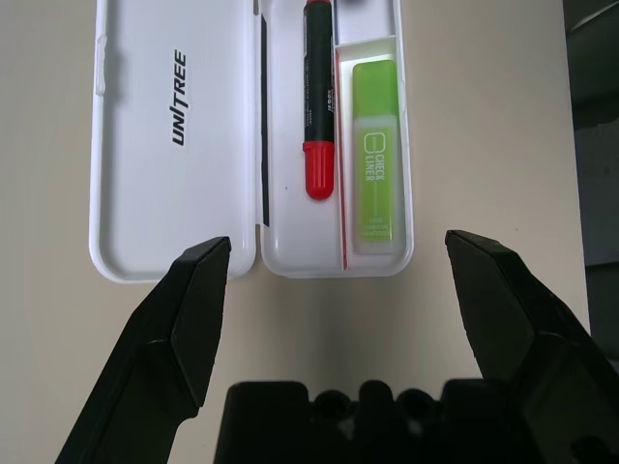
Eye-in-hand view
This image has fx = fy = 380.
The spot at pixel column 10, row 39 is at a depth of 298mm.
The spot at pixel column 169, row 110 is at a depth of 200mm.
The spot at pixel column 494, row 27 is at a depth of 217mm.
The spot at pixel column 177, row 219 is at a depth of 196mm.
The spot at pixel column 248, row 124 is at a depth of 234mm.
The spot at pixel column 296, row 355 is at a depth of 221mm.
